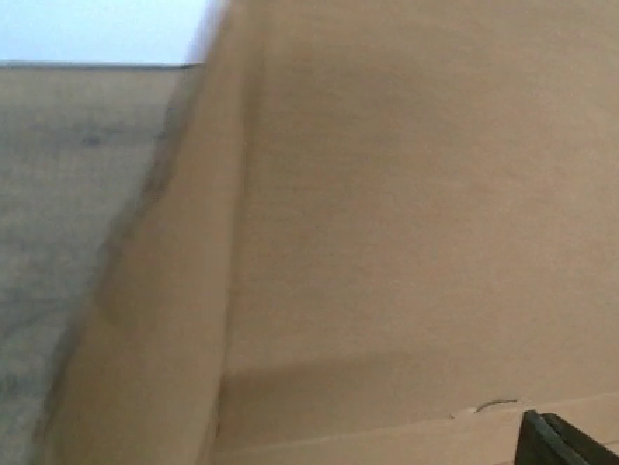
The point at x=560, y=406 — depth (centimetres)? 22.8 centimetres
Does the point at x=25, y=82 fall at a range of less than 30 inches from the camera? yes
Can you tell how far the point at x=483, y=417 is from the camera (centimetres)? 21.8 centimetres
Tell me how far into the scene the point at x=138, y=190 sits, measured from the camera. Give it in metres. 0.370 metres
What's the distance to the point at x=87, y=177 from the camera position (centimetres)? 37.0 centimetres
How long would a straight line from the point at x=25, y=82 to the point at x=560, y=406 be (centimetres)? 42.7 centimetres
